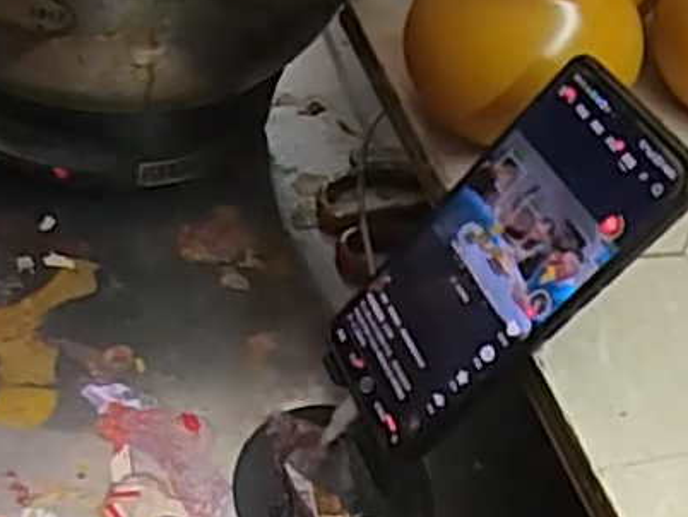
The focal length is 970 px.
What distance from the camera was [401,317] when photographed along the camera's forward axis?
41.1cm

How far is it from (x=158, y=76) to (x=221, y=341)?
145 millimetres

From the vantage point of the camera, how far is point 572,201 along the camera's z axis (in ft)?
1.20

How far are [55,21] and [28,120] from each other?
0.345 ft

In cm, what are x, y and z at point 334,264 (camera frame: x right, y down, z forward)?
(-0.6, 0.3, 58.5)

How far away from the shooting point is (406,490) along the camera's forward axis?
1.523 feet

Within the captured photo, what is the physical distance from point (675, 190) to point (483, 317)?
0.08 metres

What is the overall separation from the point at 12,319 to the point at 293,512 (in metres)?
0.18

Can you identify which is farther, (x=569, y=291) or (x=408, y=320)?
(x=408, y=320)

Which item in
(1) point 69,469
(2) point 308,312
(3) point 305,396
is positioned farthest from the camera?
(2) point 308,312

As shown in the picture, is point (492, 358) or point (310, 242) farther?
point (310, 242)

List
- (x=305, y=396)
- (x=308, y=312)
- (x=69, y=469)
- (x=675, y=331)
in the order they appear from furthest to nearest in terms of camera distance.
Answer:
(x=308, y=312) > (x=305, y=396) > (x=69, y=469) > (x=675, y=331)

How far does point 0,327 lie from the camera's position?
502 millimetres

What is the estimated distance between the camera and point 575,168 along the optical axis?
36.5cm

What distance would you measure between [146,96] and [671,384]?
0.947 ft

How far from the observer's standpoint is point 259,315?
54.1 cm

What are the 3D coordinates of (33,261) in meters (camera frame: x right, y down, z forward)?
(-0.178, 0.002, 0.542)

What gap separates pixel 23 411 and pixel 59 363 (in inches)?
1.31

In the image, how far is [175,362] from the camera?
0.50 meters

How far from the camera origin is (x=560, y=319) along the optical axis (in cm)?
36.2

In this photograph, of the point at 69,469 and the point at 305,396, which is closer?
the point at 69,469

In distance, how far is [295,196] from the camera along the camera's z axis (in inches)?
24.48

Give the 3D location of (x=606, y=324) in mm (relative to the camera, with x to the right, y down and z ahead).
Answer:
(99, 25, 388)
